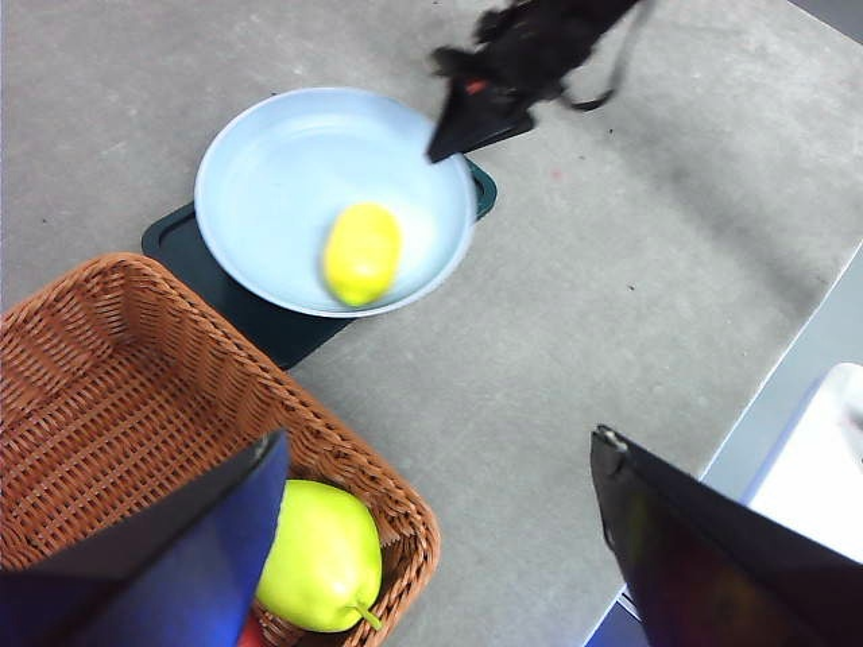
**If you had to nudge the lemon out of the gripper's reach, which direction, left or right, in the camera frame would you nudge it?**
left

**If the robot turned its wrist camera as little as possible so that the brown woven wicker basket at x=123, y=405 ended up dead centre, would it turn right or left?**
left

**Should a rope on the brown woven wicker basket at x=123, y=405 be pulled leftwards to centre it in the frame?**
no

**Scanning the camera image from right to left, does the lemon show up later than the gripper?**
yes

